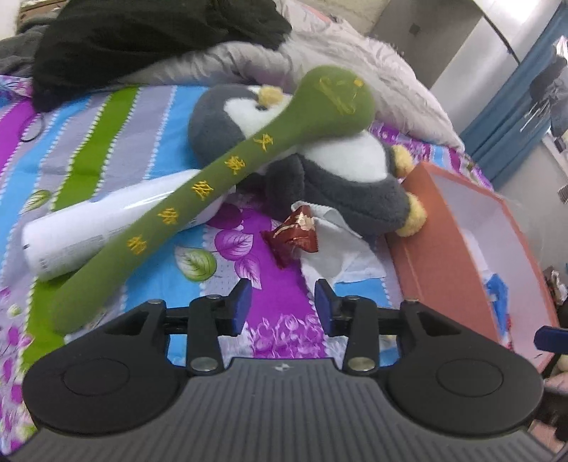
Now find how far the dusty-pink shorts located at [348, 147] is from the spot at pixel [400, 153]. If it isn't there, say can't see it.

can't see it

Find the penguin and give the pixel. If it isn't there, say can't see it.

[319, 167]

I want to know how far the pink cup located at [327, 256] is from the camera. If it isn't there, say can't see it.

can't see it

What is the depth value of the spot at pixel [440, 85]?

Around 58.6 inches.

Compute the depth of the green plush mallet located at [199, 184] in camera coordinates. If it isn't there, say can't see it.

About 8.8 inches.

